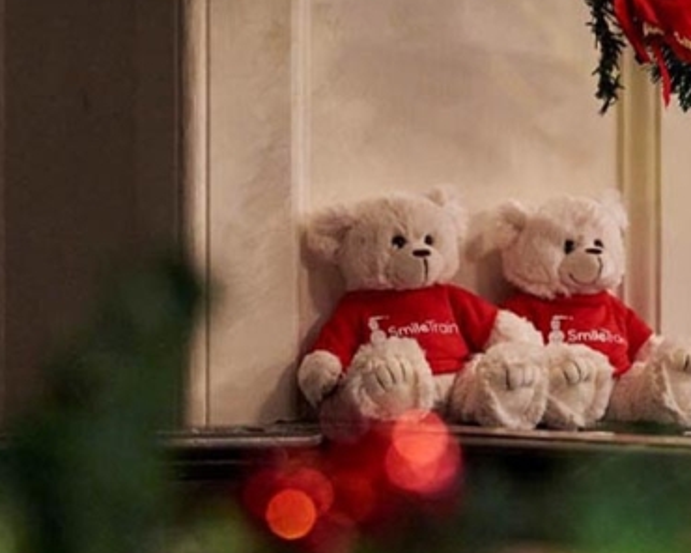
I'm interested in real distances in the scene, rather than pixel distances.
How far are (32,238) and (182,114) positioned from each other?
0.80 metres

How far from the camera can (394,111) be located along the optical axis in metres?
7.65

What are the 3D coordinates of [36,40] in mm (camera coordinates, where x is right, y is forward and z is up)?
(-529, 8072, 405)

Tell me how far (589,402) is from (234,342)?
56 centimetres

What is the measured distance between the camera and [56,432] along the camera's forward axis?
78cm

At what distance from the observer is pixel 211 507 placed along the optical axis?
0.93 metres

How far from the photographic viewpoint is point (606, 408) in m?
7.42

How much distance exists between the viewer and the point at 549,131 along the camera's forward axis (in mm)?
7823

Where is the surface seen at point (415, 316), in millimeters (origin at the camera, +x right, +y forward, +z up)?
(108, 7255, -62)

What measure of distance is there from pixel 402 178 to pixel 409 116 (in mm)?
106

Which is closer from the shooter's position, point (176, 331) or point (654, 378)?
point (176, 331)

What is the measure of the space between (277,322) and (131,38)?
25.2 inches

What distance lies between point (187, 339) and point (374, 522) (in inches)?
9.1

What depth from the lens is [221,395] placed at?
24.1 feet

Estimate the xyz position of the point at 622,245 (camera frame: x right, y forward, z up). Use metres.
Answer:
(0.45, 7.63, 0.05)

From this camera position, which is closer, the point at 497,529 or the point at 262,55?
the point at 497,529

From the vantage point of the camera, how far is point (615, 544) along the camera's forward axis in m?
0.76

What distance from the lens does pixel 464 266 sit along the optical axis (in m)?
7.69

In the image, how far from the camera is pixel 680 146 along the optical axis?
7907 mm

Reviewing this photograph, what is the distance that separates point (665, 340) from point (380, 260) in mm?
529
